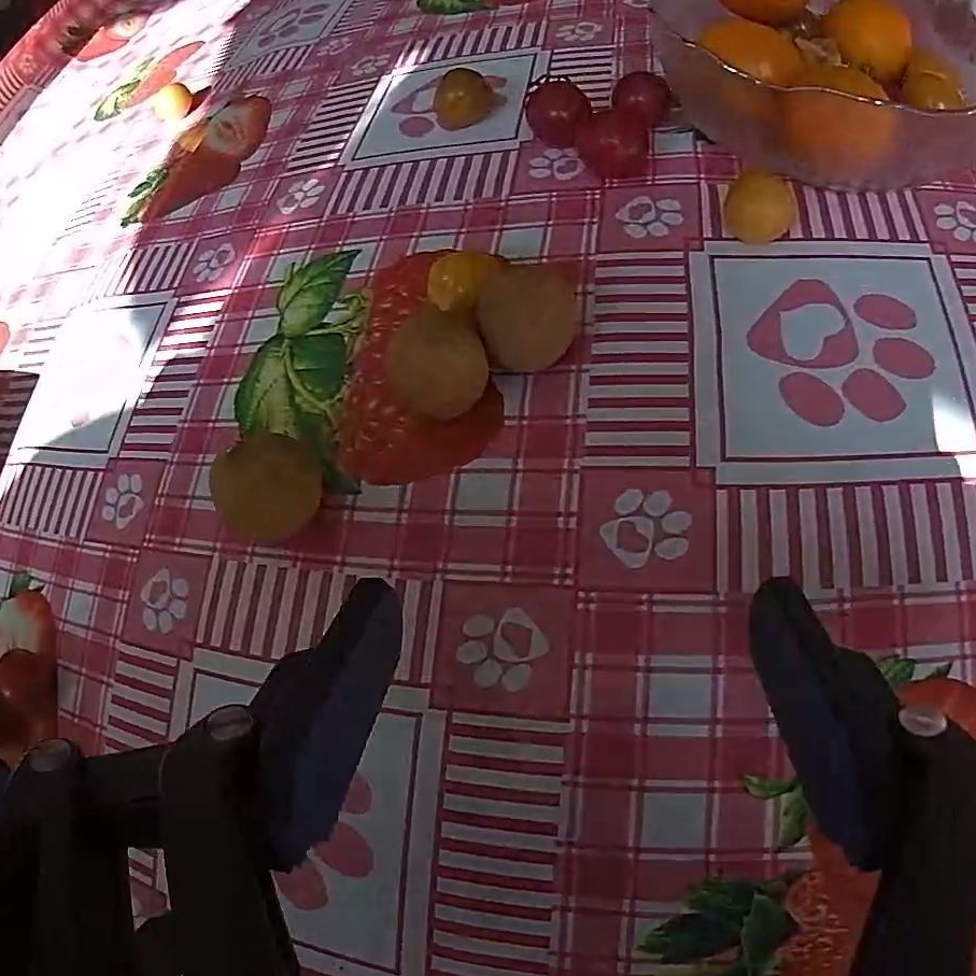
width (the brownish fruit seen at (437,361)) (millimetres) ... 25
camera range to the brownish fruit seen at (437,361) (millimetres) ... 146
